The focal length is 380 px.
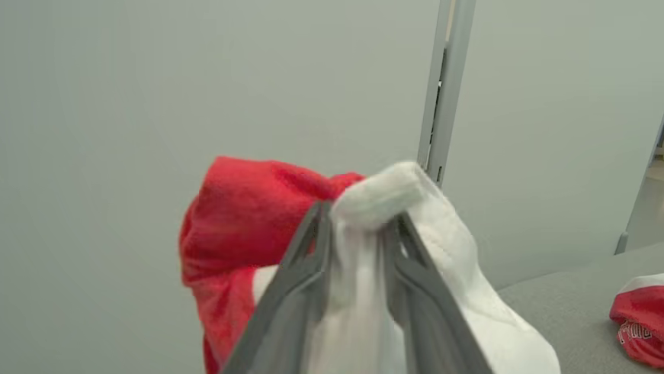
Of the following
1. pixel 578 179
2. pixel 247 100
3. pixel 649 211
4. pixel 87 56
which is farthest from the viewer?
pixel 649 211

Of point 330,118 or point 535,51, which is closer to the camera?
point 330,118

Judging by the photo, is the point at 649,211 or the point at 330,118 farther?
the point at 649,211

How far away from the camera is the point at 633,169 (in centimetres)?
116.3

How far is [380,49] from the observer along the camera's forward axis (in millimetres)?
643

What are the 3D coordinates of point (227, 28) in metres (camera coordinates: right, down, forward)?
(-0.144, -0.220, 0.521)

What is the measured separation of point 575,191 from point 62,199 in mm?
1203

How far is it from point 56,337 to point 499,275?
0.989 meters

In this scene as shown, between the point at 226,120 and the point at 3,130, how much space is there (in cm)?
26.4

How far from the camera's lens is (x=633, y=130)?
109.1cm

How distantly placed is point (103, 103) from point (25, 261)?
0.239 meters

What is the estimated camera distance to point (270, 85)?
575mm

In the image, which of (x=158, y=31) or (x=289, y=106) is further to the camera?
(x=289, y=106)

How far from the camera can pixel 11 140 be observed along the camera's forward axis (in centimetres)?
44.8

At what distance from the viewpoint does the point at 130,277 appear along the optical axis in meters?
0.566

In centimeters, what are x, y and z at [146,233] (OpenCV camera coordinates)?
(-27.5, 7.0, 55.8)

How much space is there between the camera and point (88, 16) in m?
0.444

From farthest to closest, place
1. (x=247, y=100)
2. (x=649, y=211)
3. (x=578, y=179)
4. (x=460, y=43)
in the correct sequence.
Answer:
(x=649, y=211), (x=578, y=179), (x=460, y=43), (x=247, y=100)

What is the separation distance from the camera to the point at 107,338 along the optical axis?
57.7 centimetres

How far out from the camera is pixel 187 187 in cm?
56.3

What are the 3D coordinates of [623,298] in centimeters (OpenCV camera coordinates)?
(39.7, 15.1, 47.7)

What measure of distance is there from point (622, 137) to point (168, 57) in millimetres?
1239

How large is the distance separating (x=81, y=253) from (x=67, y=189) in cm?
9.6
